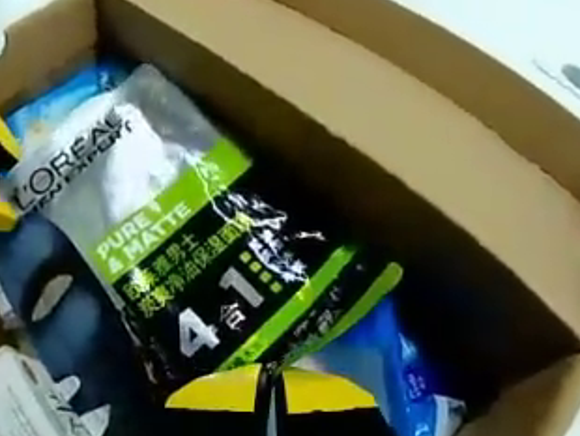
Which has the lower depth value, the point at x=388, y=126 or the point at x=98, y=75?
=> It's the point at x=388, y=126.
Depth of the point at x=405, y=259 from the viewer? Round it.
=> Estimated at 12 cm.
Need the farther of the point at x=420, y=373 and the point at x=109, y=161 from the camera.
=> Probably the point at x=109, y=161.
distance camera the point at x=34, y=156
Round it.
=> The depth is 16 cm.
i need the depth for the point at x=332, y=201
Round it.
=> 14 cm from the camera.
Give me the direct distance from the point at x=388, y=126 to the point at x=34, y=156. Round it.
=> It's about 16 cm.
